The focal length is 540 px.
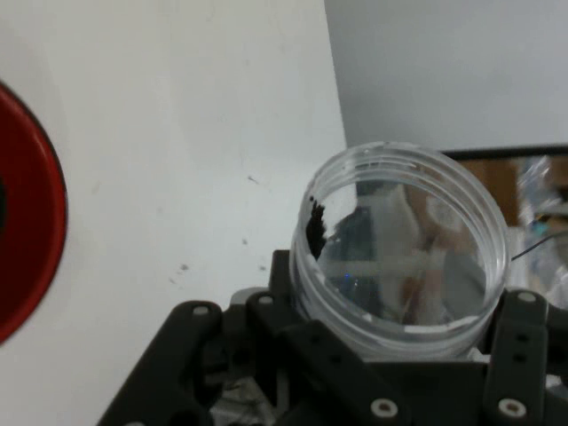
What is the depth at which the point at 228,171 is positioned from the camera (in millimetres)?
552

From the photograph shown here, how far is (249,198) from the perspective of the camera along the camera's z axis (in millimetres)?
585

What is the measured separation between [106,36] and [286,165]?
28.1cm

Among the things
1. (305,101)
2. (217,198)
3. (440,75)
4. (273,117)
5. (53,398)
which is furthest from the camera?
(440,75)

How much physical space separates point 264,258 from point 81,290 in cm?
24.5

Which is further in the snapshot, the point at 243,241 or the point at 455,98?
the point at 455,98

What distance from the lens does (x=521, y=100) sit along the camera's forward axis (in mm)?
959

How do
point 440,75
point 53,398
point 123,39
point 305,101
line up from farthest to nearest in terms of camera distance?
point 440,75 → point 305,101 → point 123,39 → point 53,398

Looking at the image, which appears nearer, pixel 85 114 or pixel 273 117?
pixel 85 114

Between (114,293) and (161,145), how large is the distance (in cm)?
13.3

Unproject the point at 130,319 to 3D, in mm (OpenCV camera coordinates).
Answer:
(-125, 87, 439)

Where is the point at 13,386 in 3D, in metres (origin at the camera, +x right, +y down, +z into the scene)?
(-0.177, 0.114, 0.353)

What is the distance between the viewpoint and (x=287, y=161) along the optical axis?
655 millimetres

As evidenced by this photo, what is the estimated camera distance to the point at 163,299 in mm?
470

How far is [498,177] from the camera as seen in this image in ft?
3.86

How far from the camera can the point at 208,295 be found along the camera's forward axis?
521 mm

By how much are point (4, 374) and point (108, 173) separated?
15.9cm

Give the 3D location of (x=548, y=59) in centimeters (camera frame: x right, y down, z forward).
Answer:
(44.0, -25.6, 90.7)

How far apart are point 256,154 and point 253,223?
77 mm

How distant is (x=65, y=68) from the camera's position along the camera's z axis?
389mm

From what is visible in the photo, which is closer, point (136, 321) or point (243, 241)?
point (136, 321)

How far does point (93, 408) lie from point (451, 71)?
842 millimetres

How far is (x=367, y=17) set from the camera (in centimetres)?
101.6
